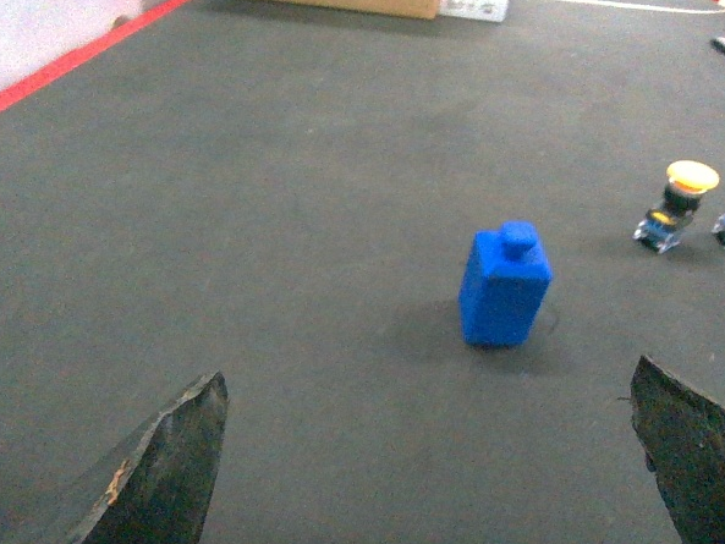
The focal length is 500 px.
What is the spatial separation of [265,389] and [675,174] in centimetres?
37.7

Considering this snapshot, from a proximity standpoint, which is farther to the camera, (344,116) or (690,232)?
(344,116)

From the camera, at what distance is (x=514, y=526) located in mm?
265

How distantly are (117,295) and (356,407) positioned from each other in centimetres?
20.7

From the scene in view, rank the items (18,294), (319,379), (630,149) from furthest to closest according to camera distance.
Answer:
(630,149) → (18,294) → (319,379)

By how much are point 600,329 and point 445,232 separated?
160 mm

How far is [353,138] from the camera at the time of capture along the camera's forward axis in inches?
23.68

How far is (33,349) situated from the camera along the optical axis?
345 mm

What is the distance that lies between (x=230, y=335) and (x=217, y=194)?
19.0 cm

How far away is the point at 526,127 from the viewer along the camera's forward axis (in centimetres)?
65.3

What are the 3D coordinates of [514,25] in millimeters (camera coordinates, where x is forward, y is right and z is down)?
(1023, 317, -517)

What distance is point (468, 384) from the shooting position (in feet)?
1.089

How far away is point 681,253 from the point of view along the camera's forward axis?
0.448 metres

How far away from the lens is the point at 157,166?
0.533 meters

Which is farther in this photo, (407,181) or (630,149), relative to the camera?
(630,149)

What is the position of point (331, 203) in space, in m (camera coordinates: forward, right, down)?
(0.493, -0.030, -0.068)

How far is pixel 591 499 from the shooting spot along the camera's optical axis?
0.908 ft

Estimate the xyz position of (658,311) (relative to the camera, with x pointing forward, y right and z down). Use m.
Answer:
(0.390, 0.240, 0.032)

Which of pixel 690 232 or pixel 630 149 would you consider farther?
pixel 630 149

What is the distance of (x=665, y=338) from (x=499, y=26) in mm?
850

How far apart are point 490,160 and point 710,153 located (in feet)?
1.010

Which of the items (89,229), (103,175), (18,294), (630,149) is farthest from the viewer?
(630,149)

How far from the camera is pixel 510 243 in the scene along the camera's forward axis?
1.018 feet
